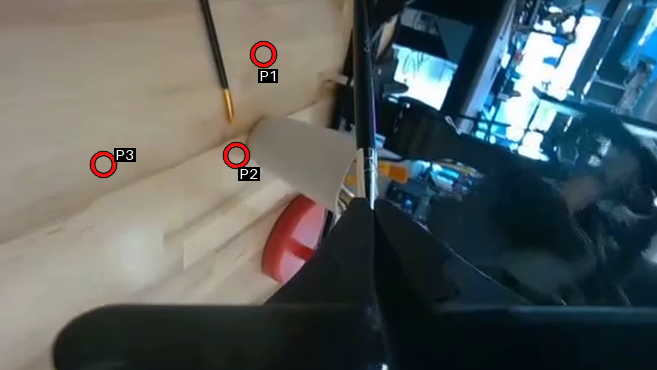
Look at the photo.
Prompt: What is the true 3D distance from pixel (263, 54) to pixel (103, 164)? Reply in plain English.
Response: Somewhere around 18.8 centimeters.

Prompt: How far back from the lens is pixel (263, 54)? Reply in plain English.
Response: Close to 40.0 centimeters.

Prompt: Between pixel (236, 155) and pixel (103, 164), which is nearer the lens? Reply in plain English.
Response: Pixel (103, 164) sits closer.

